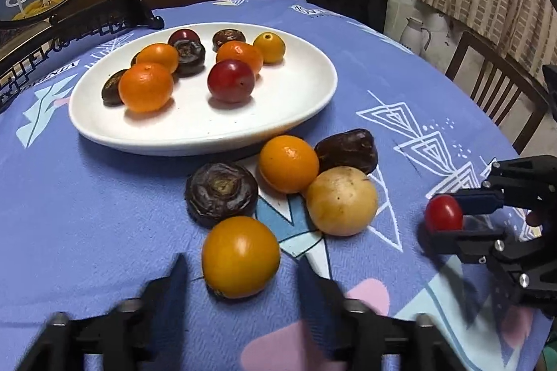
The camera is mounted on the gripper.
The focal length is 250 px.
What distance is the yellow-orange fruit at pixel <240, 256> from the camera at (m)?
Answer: 0.101 meters
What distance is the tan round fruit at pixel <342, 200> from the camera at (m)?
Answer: 0.118 meters
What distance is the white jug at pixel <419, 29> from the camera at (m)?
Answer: 0.828 meters
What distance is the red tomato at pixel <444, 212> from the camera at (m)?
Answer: 0.110 meters
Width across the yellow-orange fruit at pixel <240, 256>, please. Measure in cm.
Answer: 3.6 centimeters
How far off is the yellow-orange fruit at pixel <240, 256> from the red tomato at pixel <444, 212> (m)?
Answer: 0.123 meters
